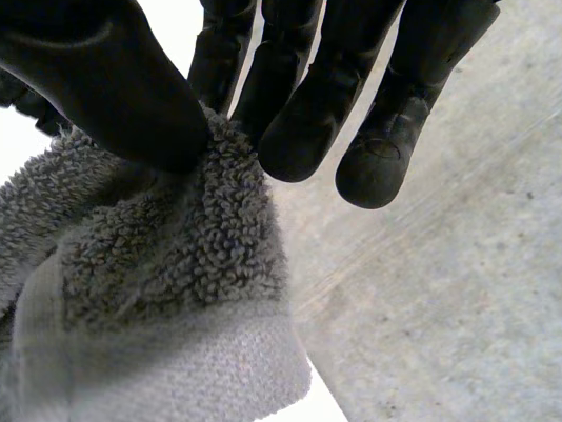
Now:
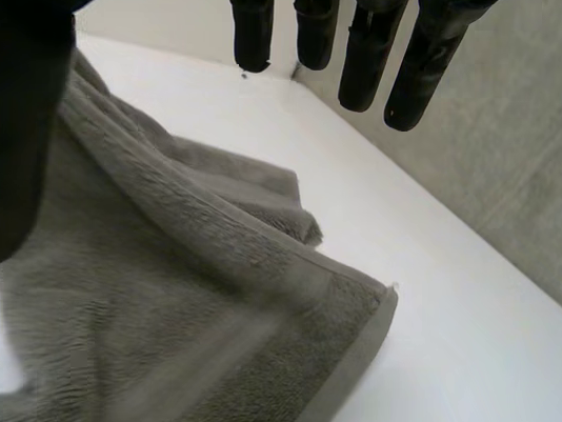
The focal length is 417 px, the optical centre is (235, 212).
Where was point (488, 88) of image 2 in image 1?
[319, 203]
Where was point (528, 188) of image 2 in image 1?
[330, 296]
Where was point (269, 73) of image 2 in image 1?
hidden
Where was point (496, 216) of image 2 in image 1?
[303, 311]
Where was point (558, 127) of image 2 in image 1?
[359, 255]
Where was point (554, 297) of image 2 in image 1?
[330, 388]
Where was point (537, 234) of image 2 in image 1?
[329, 335]
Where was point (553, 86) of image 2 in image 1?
[362, 220]
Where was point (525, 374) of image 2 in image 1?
out of view
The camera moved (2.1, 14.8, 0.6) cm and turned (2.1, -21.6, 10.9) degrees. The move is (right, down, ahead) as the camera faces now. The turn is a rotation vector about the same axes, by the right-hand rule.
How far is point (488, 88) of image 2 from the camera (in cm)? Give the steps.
Same point in image 1: (319, 203)
Lens distortion: small
Corrected for the turn = (319, 203) rotated by (-2.1, 21.6, -10.9) degrees = (502, 183)
Parallax in y = 183 - 88 = 95 px
Pixels from centre = 183 - 212 = -29 px
Depth = (focal length * move down - pixels from centre * move ahead) / parallax = (417 * 14.8 - (-29) * 0.6) / 95 = (6171.6 - (-17.4)) / 95 = 6189 / 95 = 65.1 cm
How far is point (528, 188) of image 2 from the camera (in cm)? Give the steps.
Same point in image 1: (330, 296)
Lens distortion: small
Corrected for the turn = (330, 296) rotated by (-2.1, 21.6, -10.9) degrees = (542, 289)
Parallax in y = 289 - 188 = 101 px
Pixels from centre = 289 - 212 = 77 px
Depth = (focal length * move down - pixels from centre * move ahead) / parallax = (417 * 14.8 - 77 * 0.6) / 101 = (6171.6 - 46.2) / 101 = 6125.4 / 101 = 60.6 cm
